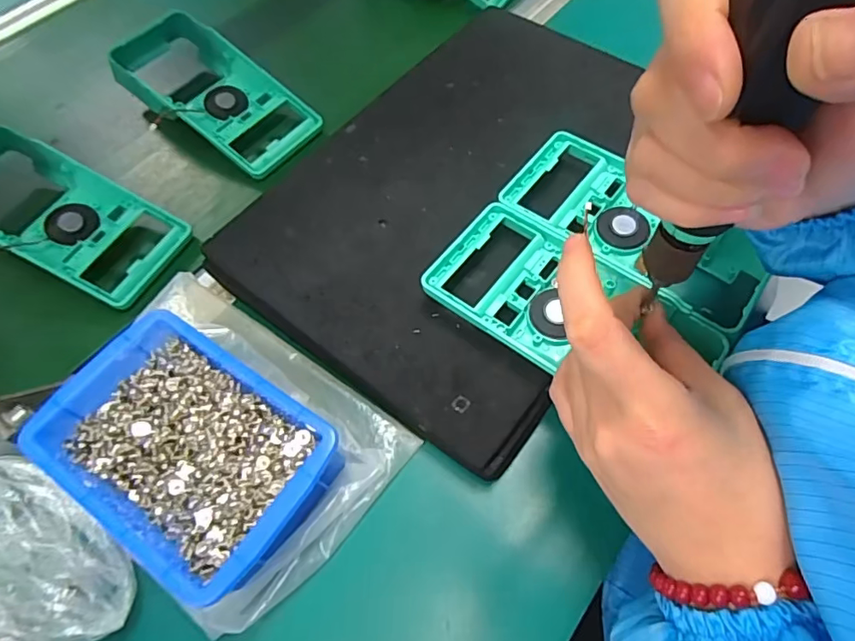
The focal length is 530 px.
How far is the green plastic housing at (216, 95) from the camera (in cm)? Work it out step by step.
Edge pixels: (135, 36), (288, 158)
True size ≈ 17.1 cm
Size in the image = √((288 − 135)² + (158 − 36)²) = 196 px
Depth = focal length × true size ÷ size in the image = 530 × 17.1 ÷ 196 = 46.2 cm
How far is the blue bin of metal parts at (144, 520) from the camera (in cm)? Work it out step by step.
Edge pixels: (92, 357), (282, 543)
True size ≈ 14.6 cm
Size in the image = √((282 − 92)² + (543 − 357)²) = 266 px
Depth = focal length × true size ÷ size in the image = 530 × 14.6 ÷ 266 = 29.1 cm
